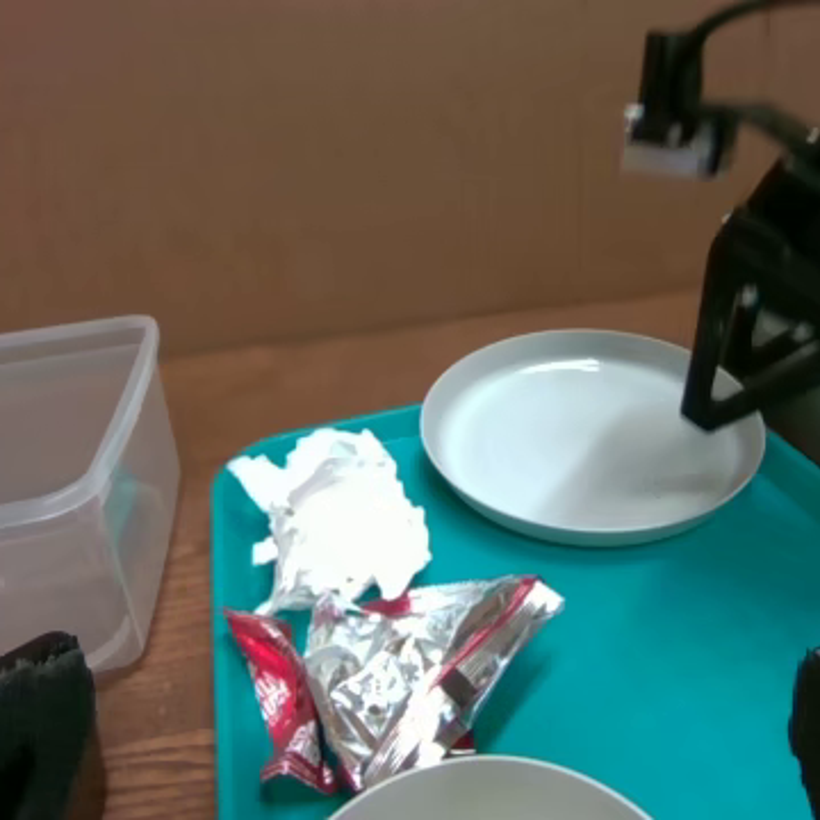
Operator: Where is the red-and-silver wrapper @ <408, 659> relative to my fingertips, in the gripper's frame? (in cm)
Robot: left by 1.3 centimeters, down by 13.1 centimeters, forward by 13.5 centimeters
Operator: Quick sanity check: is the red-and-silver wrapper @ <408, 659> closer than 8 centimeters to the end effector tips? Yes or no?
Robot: no
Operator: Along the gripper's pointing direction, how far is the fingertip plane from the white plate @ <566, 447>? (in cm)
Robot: 31.2 centimeters
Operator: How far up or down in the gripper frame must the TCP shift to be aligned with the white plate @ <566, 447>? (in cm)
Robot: down by 13.8 centimeters
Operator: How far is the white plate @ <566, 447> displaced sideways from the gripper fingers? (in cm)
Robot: right by 7.0 centimeters
